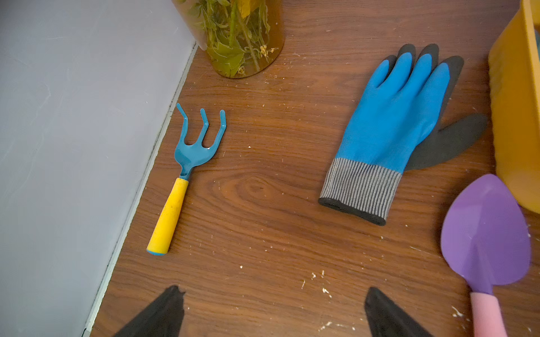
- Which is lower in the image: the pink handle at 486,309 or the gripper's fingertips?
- The pink handle at 486,309 is lower in the image.
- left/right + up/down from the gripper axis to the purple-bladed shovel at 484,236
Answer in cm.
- Move the gripper 22.0 cm right and 4.5 cm down.
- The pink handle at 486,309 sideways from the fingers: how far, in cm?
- About 19.7 cm right.
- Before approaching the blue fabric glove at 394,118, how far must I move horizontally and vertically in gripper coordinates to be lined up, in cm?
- Aligning the claw with the blue fabric glove at 394,118 in the tool frame takes 15.7 cm right and 4.8 cm up.
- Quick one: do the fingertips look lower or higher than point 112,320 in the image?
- The fingertips are higher in the image.
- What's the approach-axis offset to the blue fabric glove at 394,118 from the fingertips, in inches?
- Around 7.3 in to go.
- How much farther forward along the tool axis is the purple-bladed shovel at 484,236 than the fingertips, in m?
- Still 0.087 m.
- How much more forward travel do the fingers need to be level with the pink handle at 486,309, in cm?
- Approximately 4.1 cm.
